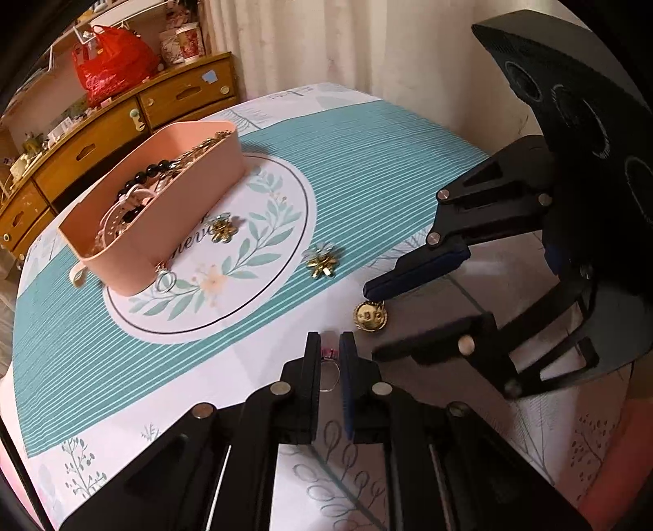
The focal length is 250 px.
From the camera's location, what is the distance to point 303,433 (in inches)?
2.64

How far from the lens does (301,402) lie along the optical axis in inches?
2.96

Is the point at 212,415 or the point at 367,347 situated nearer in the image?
the point at 212,415

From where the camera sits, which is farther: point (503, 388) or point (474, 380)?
point (474, 380)

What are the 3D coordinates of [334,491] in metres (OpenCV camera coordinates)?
(0.005, 0.105, 0.090)

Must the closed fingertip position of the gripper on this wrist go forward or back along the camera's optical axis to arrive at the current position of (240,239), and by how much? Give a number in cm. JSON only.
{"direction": "forward", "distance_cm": 4.2}

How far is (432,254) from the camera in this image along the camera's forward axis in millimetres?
113

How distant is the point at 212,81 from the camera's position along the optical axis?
0.60m

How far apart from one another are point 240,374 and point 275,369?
20 mm

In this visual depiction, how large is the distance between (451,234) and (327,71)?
53.0cm

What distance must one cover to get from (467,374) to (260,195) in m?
0.20

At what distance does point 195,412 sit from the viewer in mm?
62

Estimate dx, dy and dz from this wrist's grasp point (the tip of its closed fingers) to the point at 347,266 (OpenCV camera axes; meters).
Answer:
(0.014, -0.041, 0.028)

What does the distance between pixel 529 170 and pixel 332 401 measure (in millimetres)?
153

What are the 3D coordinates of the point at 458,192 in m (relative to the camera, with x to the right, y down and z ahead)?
(0.068, -0.043, 0.111)

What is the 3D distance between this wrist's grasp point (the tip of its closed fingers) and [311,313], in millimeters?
20

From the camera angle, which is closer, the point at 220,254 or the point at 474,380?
the point at 474,380

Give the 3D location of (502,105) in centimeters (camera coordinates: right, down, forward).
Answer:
(22.0, -21.3, 19.8)

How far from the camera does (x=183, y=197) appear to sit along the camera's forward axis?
157 millimetres

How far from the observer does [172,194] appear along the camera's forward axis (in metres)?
0.15

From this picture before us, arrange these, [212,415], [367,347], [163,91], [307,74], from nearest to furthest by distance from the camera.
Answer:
[212,415], [367,347], [307,74], [163,91]

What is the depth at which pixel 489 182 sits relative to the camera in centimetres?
10.2

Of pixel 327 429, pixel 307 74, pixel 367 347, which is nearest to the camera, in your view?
pixel 327 429

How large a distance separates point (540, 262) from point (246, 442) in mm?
240

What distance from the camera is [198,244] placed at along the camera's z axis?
17.1 cm

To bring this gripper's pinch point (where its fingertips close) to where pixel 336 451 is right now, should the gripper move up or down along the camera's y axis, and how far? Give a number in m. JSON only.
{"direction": "down", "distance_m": 0.051}

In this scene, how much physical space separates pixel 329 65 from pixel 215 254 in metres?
0.51
